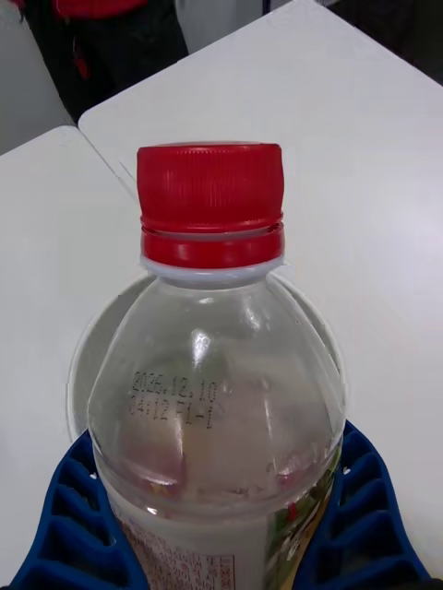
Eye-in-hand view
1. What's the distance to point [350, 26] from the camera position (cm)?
77cm or so.
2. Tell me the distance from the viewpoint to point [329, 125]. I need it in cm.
About 66cm from the camera.
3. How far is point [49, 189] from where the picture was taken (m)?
It's about 0.63m away.
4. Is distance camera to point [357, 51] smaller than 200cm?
Yes.
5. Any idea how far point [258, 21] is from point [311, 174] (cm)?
About 44cm, straight-line.
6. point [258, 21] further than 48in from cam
No.
